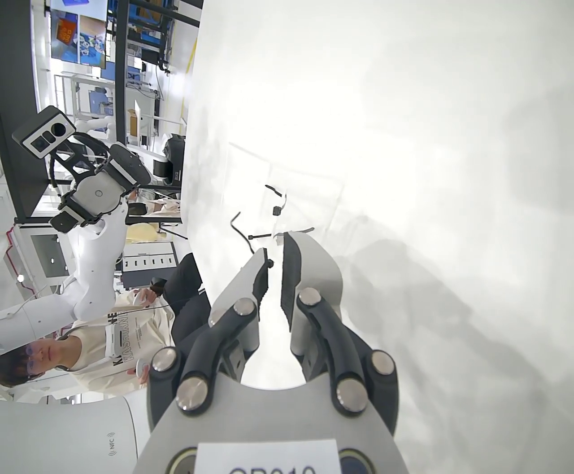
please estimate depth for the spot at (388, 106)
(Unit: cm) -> 11
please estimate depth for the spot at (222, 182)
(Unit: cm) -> 31
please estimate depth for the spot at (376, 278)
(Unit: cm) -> 12
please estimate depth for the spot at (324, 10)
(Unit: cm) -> 15
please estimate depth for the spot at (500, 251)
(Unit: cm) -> 8
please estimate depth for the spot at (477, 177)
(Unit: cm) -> 8
